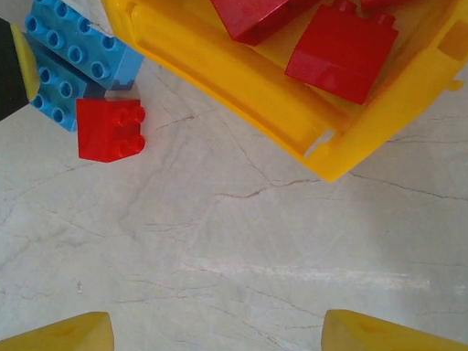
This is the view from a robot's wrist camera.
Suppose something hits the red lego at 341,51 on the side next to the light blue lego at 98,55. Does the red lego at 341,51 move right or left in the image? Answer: Right.
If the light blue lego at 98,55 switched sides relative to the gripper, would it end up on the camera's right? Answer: Yes.
